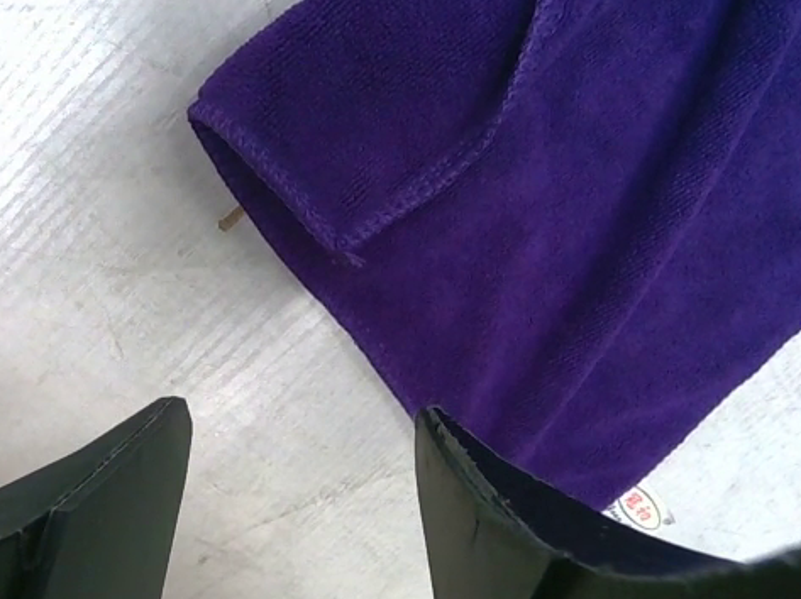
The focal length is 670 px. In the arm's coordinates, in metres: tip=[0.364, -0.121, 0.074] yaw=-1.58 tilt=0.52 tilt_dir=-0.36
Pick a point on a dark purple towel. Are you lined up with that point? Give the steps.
Dark purple towel: at (556, 161)
Spot straight below the gripper: (270, 323)
Offset right in the picture ≈ 0.085 m
Offset up in the picture ≈ 0.047 m
Picture right, in the arm's axes = (cos(yaw), sin(yaw)) = (cos(-1.58), sin(-1.58)) = (-0.009, -1.000)
Picture up, in the arm's axes = (-sin(yaw), cos(yaw)) = (1.000, -0.009)
Move = offset right · picture right + offset up · picture up = 0.085 · (-0.009, -1.000) + 0.047 · (1.000, -0.009) = (0.046, -0.085) m
New position = tip + move = (0.364, -0.121) + (0.046, -0.085) = (0.410, -0.206) m
Length of the move = √(0.046² + (-0.085)²) = 0.097 m
Lined up (within 0.02 m)? 0.097 ≥ 0.02, so no
